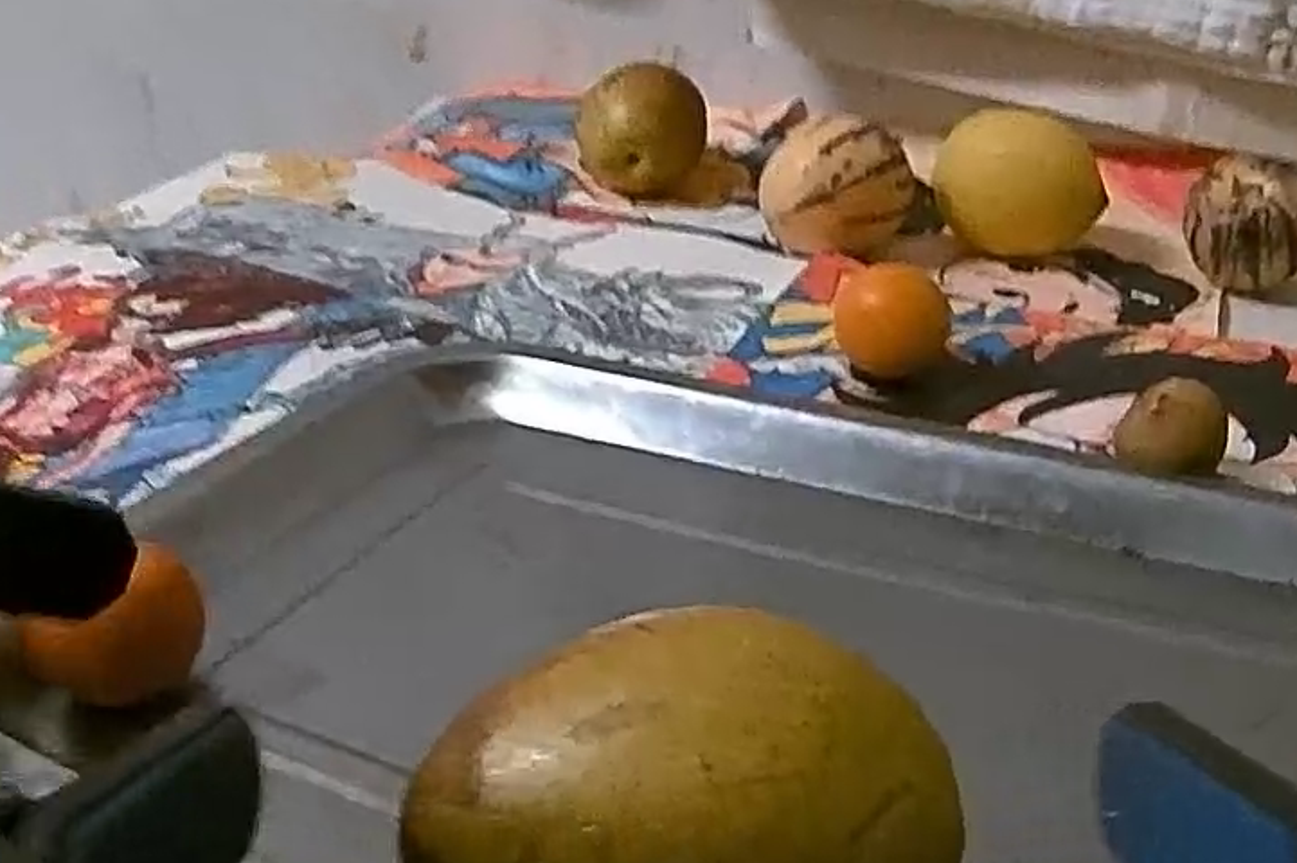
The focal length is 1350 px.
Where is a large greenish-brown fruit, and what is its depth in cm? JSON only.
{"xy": [698, 813], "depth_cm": 14.9}
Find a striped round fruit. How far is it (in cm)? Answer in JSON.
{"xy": [839, 180], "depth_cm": 44.9}
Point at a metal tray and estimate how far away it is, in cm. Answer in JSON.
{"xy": [439, 520], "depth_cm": 30.8}
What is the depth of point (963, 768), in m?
0.231
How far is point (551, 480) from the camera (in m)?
0.326
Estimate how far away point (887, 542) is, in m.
0.302
